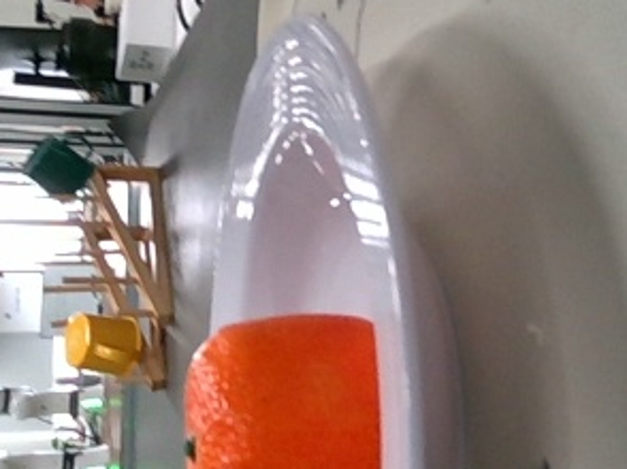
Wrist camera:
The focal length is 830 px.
<question>distance from camera to the orange?</question>
<answer>~18.6cm.</answer>
<question>At which pixel can you see a plate, and how far away, in centimeters?</question>
<answer>(314, 199), 27.7cm</answer>
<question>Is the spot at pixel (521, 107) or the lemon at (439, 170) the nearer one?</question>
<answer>Not in the image.</answer>
<question>How far from the camera would you say the spot at pixel (111, 3) is?</question>
<answer>~122.9cm.</answer>
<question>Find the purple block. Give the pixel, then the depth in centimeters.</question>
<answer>Purple block not visible.</answer>
